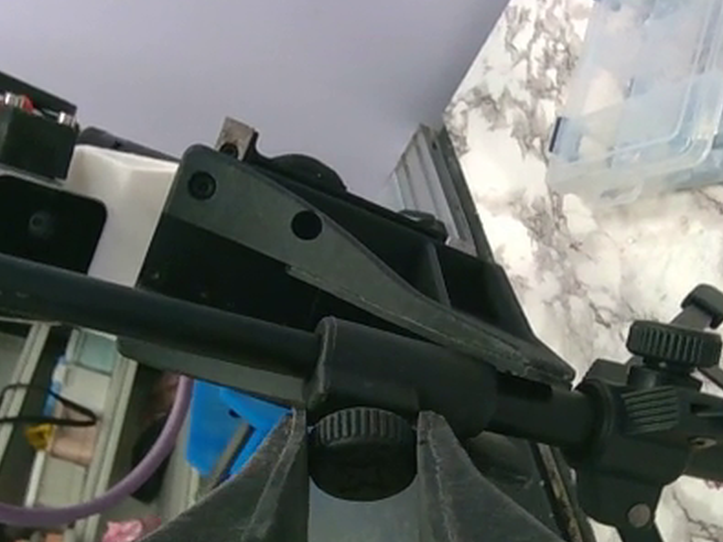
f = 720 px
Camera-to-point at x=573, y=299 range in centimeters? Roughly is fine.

49

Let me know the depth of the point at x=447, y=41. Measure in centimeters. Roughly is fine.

82

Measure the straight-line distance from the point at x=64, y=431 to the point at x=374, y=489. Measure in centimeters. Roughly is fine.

259

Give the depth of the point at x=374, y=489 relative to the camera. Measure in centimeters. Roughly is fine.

14

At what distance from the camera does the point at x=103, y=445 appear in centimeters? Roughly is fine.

246

